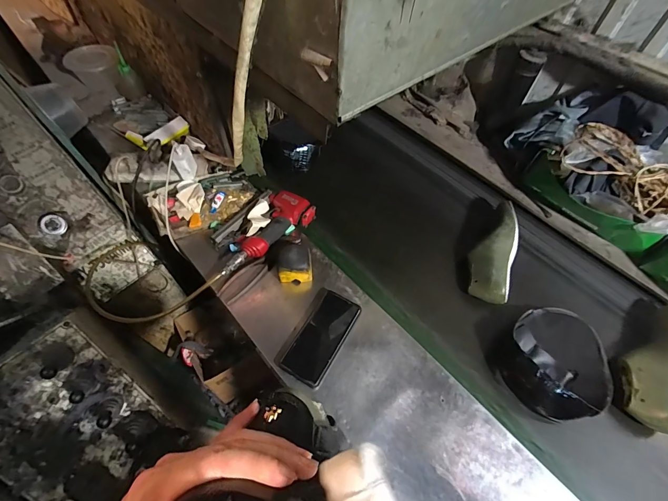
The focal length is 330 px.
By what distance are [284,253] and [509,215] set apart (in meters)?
0.497

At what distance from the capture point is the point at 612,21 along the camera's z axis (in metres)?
0.677

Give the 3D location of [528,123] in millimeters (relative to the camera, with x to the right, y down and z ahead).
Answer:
(480, -312, 821)

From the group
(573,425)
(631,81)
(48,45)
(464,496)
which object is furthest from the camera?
(48,45)

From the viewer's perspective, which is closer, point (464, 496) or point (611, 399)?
point (464, 496)

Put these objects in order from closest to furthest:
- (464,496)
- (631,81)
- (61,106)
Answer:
(464,496), (631,81), (61,106)

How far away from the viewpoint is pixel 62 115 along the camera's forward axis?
3.002ft

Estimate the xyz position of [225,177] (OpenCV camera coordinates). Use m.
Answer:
(-0.258, -0.175, 0.797)

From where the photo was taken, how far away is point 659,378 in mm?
581

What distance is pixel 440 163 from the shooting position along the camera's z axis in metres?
0.918

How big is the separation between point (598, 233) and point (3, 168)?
1381 millimetres

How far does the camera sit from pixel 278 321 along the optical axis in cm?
61.2

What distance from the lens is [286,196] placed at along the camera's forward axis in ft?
2.420

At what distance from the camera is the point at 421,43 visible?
15.56 inches

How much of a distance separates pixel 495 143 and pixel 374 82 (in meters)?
0.637

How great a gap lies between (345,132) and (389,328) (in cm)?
58.8

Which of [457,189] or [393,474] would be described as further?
[457,189]

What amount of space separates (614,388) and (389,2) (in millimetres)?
725

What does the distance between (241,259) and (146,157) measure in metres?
0.380

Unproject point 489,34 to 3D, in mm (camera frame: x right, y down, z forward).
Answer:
(227, -315, 486)

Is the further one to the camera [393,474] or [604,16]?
[604,16]

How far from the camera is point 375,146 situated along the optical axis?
954 millimetres

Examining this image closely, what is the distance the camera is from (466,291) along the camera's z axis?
699mm
